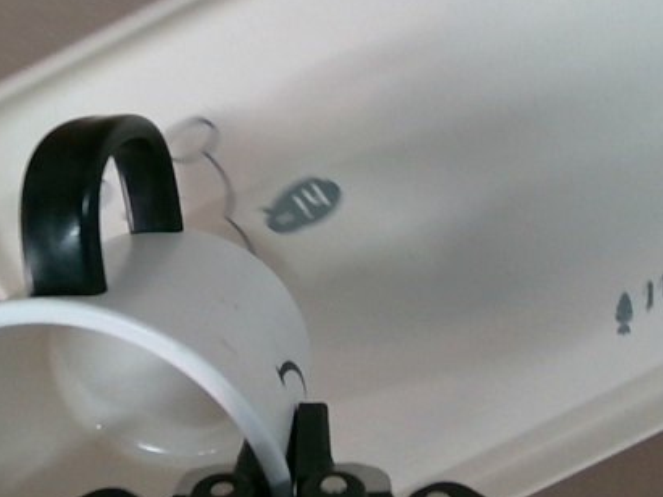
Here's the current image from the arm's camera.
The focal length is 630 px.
Q: Can you measure the cup seen at (134, 407) to point (352, 258), in inches? Digits only.
A: 3.4
Q: Does point (62, 434) or point (323, 160) sit farther from the camera?
A: point (323, 160)
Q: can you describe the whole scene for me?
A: a white mug with a black handle is at the lower left, right by the dark gripper fingers at the bottom edge. behind it is a pale, tray-like surface with raised edges and some small grey printed designs. a bit of brownish surface shows in the corners.
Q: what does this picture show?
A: a close-up of a white mug with a black handle next to a robot gripper, over a pale tray with grey markings.
Q: Between the cup seen at (134, 407) and point (162, 191), which is further from where the shot was taken?
A: cup seen at (134, 407)
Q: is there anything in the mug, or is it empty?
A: looks empty
